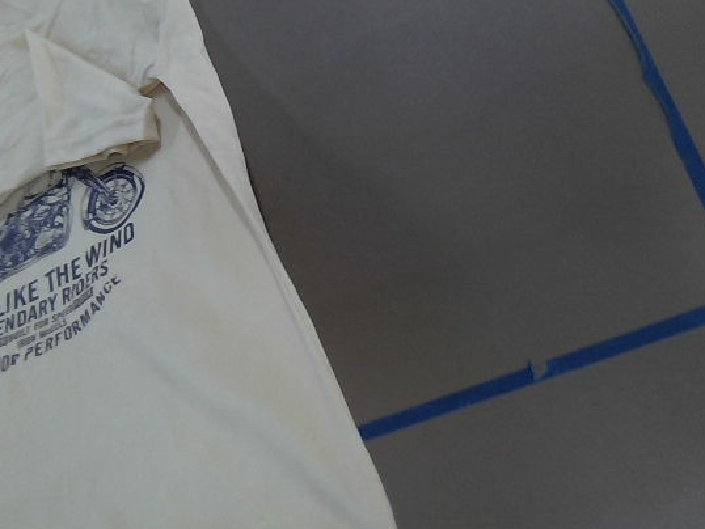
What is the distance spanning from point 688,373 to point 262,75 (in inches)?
12.67

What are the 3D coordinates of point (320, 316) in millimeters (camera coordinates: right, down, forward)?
(-21, 33, 387)

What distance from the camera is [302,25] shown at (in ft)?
1.348

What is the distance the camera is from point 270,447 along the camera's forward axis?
0.324m

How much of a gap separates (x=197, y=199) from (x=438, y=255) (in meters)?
0.163

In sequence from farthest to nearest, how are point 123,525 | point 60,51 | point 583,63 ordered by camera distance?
point 60,51 → point 583,63 → point 123,525

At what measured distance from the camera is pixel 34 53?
0.449 metres

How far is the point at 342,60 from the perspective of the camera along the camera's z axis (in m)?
0.402

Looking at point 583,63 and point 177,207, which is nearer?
point 583,63

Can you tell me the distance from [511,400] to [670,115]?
7.52 inches

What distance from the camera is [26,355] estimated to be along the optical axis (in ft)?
1.306

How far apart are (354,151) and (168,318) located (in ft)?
0.523

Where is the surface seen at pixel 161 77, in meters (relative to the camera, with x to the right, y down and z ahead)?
(-0.131, -0.129, 0.415)

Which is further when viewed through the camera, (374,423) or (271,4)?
(271,4)

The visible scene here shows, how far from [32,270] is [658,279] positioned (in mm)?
405

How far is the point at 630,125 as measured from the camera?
360 millimetres

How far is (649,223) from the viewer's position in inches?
13.86

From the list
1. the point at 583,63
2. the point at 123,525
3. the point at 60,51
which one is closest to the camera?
the point at 123,525

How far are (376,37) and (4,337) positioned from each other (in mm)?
322

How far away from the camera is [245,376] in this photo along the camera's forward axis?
1.124ft

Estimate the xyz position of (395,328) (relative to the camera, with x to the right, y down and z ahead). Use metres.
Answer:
(0.026, 0.040, 0.377)

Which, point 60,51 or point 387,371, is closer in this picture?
point 387,371

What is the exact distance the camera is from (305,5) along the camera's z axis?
1.351ft
